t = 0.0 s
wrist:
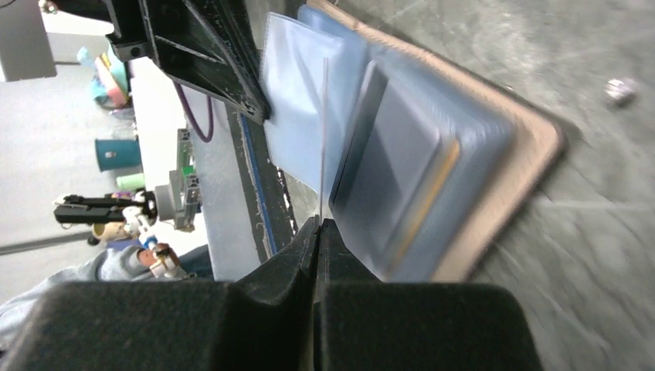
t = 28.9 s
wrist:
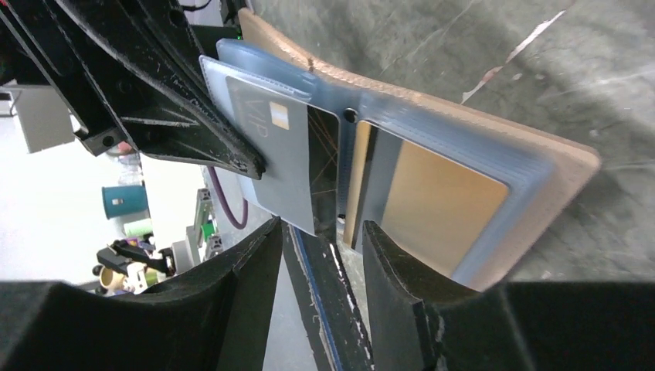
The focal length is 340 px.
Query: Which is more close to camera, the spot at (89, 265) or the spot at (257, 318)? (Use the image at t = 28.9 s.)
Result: the spot at (257, 318)
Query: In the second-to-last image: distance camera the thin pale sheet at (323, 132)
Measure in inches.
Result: approx. 6.3 inches
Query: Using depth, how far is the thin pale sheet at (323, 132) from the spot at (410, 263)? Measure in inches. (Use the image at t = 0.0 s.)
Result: approx. 2.8 inches
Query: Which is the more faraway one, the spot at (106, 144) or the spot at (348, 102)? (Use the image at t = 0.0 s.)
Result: the spot at (106, 144)
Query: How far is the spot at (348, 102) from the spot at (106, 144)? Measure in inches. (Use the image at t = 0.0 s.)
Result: approx. 112.4 inches
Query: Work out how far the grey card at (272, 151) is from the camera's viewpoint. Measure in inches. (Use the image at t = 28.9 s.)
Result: approx. 5.9 inches
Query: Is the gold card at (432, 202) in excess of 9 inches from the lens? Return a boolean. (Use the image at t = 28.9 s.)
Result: false
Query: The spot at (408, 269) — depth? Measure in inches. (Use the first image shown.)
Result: approx. 5.8 inches
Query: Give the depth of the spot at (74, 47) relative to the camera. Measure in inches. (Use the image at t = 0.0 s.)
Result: approx. 103.2 inches
